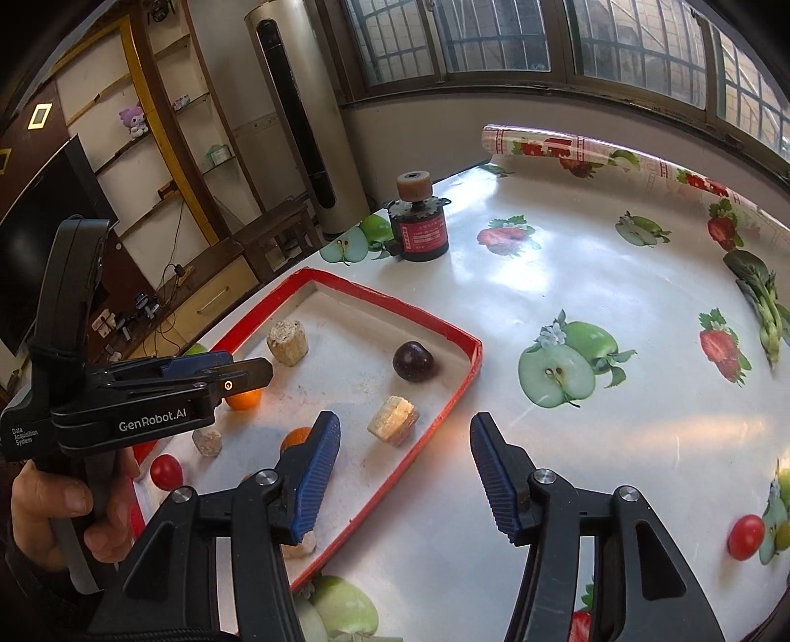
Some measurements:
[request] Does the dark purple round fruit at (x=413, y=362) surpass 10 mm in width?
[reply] yep
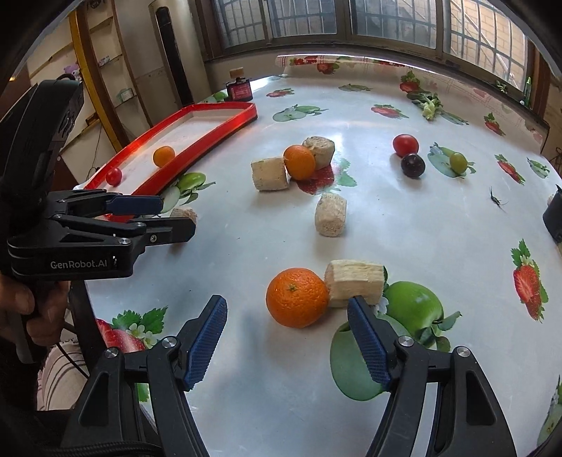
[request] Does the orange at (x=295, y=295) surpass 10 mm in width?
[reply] yep
